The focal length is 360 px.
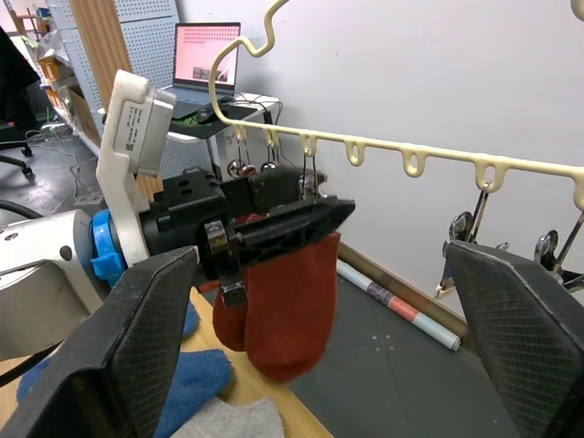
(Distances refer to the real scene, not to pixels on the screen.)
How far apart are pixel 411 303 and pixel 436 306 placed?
0.09 metres

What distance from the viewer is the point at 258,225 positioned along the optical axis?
17.7 cm

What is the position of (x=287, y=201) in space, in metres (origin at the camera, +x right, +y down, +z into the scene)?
(-0.003, -0.010, 0.221)

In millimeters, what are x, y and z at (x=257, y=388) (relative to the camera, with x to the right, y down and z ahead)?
(-33, 163, 339)

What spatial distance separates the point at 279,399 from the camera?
1.082ft

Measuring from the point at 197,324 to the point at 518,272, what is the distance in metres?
0.38

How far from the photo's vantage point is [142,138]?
0.514 ft

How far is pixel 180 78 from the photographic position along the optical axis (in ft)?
4.28

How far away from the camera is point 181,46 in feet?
4.17

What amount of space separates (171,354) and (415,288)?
3.817ft

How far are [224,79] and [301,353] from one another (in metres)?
1.08

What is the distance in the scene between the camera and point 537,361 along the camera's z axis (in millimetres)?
67

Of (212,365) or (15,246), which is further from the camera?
(212,365)

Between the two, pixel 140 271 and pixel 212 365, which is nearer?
pixel 140 271

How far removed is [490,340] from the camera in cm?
8.2

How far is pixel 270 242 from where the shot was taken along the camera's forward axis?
176mm

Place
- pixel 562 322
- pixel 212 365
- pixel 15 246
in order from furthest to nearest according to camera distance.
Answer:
pixel 212 365 > pixel 15 246 > pixel 562 322

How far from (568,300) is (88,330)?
3.54 inches

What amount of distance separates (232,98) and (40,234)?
107.9cm

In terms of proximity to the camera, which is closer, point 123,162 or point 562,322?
point 562,322

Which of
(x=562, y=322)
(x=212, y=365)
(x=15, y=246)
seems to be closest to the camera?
(x=562, y=322)

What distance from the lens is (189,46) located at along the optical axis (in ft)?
4.11

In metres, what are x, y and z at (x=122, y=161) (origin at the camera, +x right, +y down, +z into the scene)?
(-0.074, -0.024, 0.155)
